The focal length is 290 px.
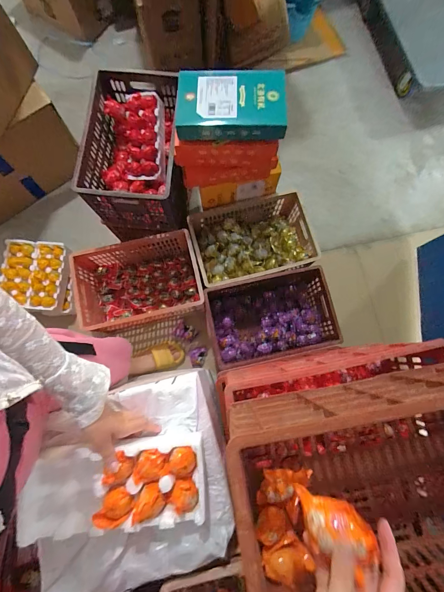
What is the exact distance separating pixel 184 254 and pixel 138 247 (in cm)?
20.6

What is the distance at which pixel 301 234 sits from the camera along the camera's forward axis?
125.2 centimetres

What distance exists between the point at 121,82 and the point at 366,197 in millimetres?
1196

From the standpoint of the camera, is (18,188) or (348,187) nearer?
(18,188)

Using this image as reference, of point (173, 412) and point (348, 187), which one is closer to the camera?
point (173, 412)

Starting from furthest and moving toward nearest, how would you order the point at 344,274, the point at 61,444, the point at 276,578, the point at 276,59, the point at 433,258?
the point at 276,59
the point at 344,274
the point at 433,258
the point at 61,444
the point at 276,578

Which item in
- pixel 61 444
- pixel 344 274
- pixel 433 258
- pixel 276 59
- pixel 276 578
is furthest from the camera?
pixel 276 59

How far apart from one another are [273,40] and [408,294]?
1435mm

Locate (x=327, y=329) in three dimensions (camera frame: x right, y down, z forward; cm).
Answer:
(42.2, 13.2, 117.0)

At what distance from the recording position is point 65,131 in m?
1.24

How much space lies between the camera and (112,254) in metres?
1.22

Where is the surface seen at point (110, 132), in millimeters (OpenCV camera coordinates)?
(-421, -613, 1104)

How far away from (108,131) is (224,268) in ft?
2.21

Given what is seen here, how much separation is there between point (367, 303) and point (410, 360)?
0.75m

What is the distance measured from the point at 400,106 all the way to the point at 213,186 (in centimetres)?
111.8

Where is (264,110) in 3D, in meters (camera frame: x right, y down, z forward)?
(0.117, -0.508, 0.806)

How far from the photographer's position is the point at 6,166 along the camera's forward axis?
1.13 metres

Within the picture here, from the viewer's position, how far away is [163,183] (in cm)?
109.6

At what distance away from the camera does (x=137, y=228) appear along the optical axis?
1.19m

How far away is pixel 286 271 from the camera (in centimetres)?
113.7

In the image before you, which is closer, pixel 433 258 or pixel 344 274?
pixel 433 258

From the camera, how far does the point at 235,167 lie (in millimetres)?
964

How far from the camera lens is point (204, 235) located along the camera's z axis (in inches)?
52.19
